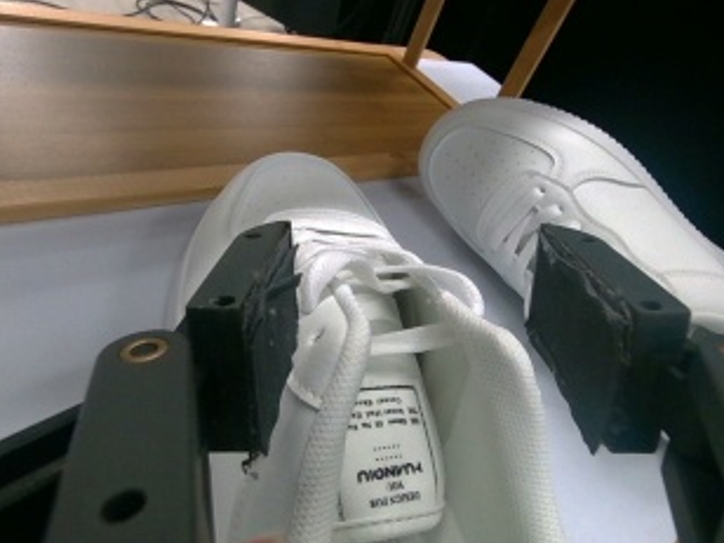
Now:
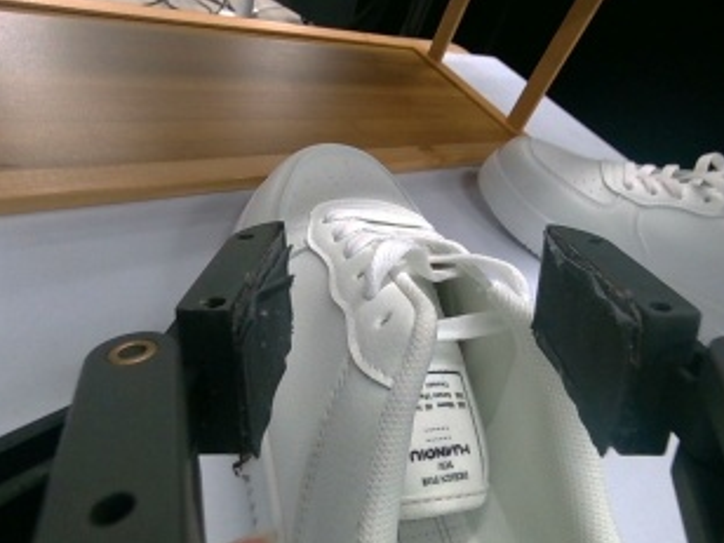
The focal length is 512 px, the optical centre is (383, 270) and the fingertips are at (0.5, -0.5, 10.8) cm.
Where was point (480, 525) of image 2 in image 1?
out of view
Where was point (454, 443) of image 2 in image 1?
[405, 461]
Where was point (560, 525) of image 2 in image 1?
out of view
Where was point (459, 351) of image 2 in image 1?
[416, 364]
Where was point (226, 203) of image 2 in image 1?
[184, 215]
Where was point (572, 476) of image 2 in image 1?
[521, 495]
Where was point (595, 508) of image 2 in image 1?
[545, 529]
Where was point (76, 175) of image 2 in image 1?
[25, 188]
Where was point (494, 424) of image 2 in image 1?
[451, 440]
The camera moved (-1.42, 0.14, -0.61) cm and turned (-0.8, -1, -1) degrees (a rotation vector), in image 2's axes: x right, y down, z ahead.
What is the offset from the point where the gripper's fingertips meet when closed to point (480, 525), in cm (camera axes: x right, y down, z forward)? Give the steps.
Same point in image 1: out of view, so can't triangulate
Depth ≈ 17.3 cm
Right of the camera = (x - centre x) × depth / focal length = (480 - 383) × 17.3 / 512 = 3.3 cm
Down from the camera = (y - centre y) × depth / focal length = (525 - 270) × 17.3 / 512 = 8.6 cm
From the fingertips = (right, down, depth) - fingertips = (3.3, 8.6, 17.3) - (0.5, -0.5, 10.8) = (2.8, 9.1, 6.5) cm
Between the fingers? no
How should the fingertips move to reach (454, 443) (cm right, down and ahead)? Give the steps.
Same point in image 1: (405, 461)
Lens distortion: small
Without the rotation = (405, 461) rotated by (0.8, 1, 1) degrees = (411, 453)
Shift in x = 411 - 454 = -43 px
Pixels from centre = 411 - 383 = 28 px
Depth = (focal length × move right - pixels from centre × move ahead) / shift = (512 × (-1.42) - 28 × (-0.61)) / (-43) = (-727.04 - (-17.08)) / (-43) = -709.96 / (-43) = 16.5 cm
Right of the camera = (x - centre x) × depth / focal length = (454 - 383) × 16.5 / 512 = 2.3 cm
Down from the camera = (y - centre y) × depth / focal length = (443 - 270) × 16.5 / 512 = 5.6 cm
From the fingertips = (right, down, depth) - fingertips = (2.3, 5.6, 16.5) - (0.5, -0.5, 10.8) = (1.8, 6.1, 5.7) cm
Between the fingers? no
